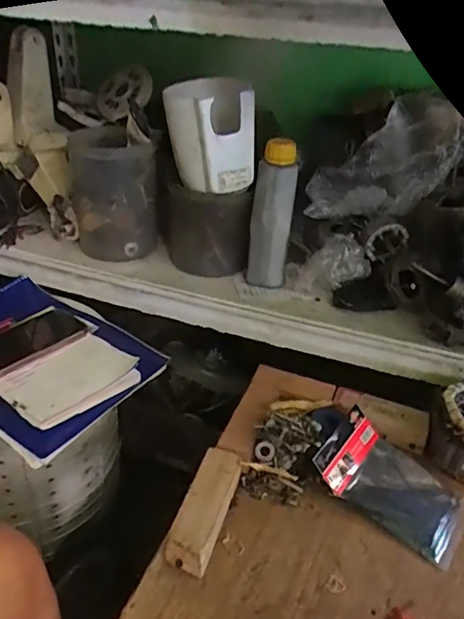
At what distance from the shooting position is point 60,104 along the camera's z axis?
0.890 metres

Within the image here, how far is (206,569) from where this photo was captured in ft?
1.542

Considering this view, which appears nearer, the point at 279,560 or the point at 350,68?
the point at 279,560

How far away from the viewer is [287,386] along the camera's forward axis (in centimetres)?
63.8

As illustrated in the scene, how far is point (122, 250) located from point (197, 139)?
8.67 inches

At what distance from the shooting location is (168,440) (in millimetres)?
807

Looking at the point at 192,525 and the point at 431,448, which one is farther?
the point at 431,448

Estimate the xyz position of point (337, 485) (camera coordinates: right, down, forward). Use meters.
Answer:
(0.110, 0.184, 0.518)

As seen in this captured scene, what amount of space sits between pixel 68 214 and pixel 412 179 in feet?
1.713

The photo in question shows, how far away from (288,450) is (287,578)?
0.128 metres

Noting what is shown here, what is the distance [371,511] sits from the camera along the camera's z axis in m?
0.527

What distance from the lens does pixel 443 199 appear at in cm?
66.6

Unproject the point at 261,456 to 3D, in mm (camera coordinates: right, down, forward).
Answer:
(32, 163, 551)

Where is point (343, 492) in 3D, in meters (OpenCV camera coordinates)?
(0.122, 0.200, 0.542)

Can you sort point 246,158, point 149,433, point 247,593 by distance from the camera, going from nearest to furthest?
1. point 247,593
2. point 246,158
3. point 149,433

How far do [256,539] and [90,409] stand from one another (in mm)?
249

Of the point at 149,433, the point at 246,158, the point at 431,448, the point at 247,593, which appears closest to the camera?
the point at 247,593

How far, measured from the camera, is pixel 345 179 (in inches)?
29.01

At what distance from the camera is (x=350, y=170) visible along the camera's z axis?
2.404 feet

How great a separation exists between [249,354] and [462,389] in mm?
346

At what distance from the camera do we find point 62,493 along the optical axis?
0.697m

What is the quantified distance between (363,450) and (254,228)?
13.12 inches
